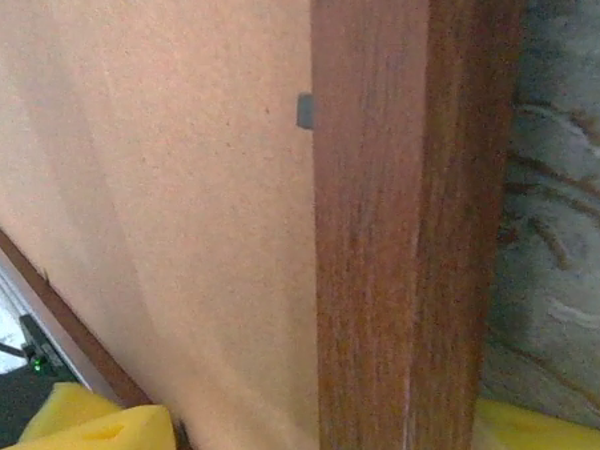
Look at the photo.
Of the two, the point at <174, 350> and the point at <546, 20>, the one nearest the camera is the point at <546, 20>.
The camera is separated from the point at <250, 35> by 8.4 centimetres.
When the point at <564, 277> and the point at <180, 328> are compared by camera distance, the farther is the point at <180, 328>.
